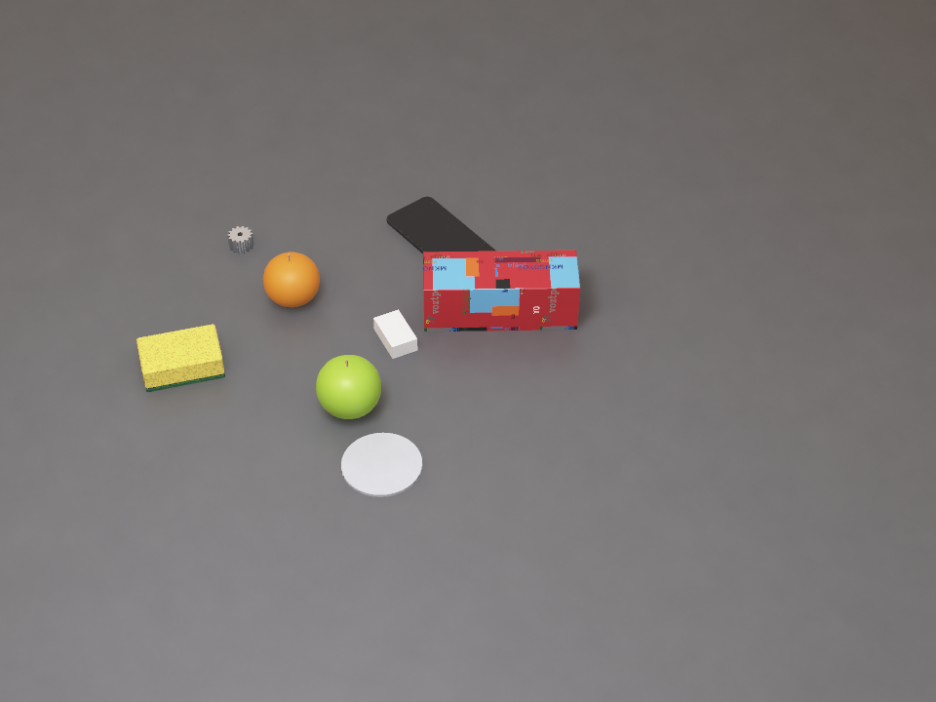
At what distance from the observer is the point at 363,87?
232.7 centimetres

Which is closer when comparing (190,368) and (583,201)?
(190,368)

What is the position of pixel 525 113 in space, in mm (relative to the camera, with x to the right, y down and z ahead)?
(85, -352, 2282)

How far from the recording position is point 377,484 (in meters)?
1.784

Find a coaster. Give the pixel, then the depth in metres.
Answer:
(381, 464), 1.805 metres

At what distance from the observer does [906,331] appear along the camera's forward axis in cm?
196.6

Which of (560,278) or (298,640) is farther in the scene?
(560,278)

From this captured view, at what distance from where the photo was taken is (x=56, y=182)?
2.167 metres

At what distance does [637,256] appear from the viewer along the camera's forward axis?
2064mm

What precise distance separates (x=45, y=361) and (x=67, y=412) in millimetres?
97

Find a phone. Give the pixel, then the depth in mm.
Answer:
(435,228), 2090 mm

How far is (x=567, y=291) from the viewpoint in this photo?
191.7 centimetres

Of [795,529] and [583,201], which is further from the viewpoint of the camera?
[583,201]

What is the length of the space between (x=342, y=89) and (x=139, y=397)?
666mm

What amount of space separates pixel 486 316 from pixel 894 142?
714 mm

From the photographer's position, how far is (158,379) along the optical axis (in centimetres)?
187.7

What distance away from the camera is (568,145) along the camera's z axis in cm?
223.0

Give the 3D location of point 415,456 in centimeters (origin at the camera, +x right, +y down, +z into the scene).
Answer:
(-6.2, 12.5, 181.3)

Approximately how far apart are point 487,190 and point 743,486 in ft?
1.993
